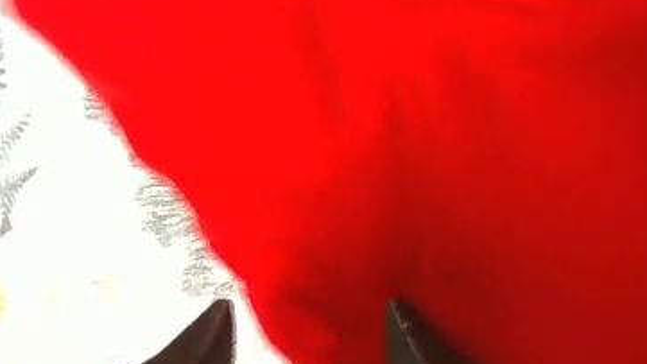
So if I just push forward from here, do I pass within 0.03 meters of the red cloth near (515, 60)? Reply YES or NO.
NO.

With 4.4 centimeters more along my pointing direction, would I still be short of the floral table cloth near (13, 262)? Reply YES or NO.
YES.

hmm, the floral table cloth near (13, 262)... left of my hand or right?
That's left.

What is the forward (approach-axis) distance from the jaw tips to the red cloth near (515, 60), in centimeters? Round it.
Roughly 3 centimeters.

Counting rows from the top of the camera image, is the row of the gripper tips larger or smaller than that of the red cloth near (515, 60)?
The row number is larger for the gripper tips.

